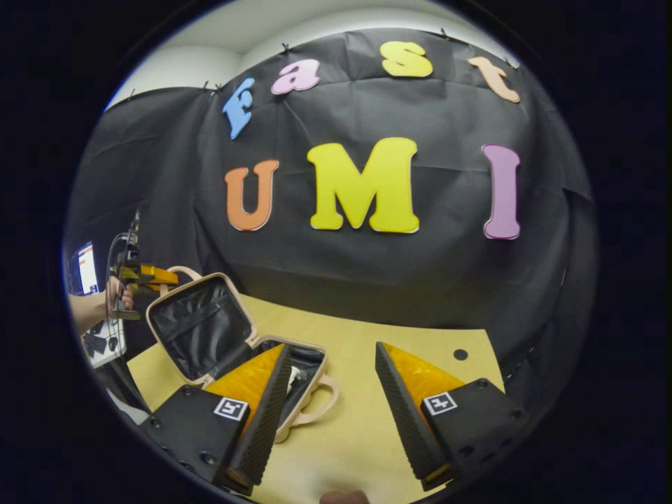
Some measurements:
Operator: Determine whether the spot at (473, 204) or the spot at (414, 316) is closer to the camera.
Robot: the spot at (473, 204)
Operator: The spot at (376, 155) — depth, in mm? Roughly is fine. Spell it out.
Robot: six hundred seventy-nine millimetres
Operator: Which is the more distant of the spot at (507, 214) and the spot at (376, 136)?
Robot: the spot at (376, 136)
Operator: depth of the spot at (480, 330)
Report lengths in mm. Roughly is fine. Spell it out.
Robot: six hundred eighty-seven millimetres
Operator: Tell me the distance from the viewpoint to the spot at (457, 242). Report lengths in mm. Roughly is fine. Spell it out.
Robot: six hundred forty-eight millimetres
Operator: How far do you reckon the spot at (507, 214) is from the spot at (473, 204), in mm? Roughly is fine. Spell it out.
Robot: one hundred twenty-two millimetres
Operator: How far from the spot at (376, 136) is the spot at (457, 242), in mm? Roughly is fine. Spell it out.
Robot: four hundred fifty-nine millimetres
